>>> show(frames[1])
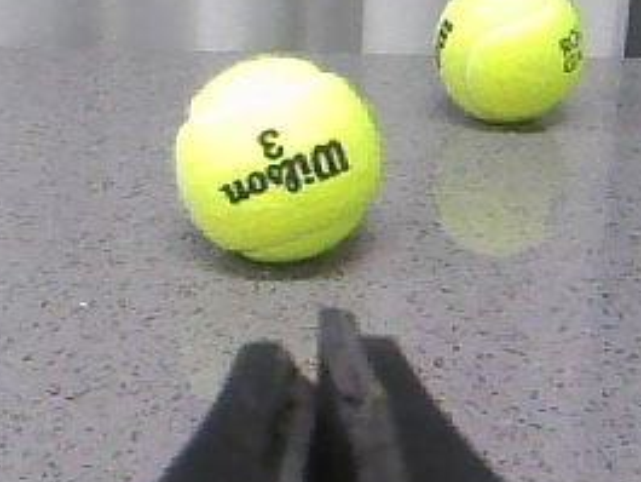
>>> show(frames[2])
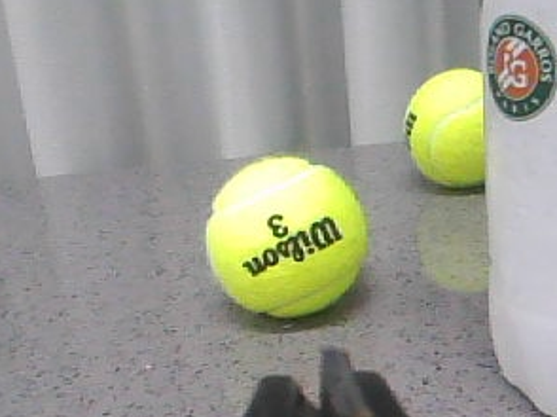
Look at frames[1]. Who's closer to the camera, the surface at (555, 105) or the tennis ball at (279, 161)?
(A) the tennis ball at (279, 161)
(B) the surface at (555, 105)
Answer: A
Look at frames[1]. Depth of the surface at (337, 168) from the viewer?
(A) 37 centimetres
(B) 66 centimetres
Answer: A
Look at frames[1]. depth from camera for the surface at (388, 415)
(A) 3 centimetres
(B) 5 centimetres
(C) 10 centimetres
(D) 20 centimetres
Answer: C
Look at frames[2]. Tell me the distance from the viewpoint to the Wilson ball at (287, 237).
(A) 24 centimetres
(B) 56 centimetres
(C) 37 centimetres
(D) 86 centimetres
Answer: C
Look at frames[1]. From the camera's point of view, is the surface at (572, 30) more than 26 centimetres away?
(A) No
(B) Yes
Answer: B
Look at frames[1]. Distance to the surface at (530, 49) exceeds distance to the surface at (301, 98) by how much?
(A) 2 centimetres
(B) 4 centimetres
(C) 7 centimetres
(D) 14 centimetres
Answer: D
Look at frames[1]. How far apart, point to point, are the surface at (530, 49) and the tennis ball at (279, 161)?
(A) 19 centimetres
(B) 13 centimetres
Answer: A
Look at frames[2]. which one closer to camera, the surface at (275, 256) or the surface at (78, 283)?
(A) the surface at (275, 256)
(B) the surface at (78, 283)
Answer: A
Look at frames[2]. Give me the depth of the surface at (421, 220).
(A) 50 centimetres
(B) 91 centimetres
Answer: A
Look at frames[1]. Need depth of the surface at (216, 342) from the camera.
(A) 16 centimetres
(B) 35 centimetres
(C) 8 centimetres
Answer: B
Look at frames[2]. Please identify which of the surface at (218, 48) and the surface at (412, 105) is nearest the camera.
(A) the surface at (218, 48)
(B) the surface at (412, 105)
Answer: B
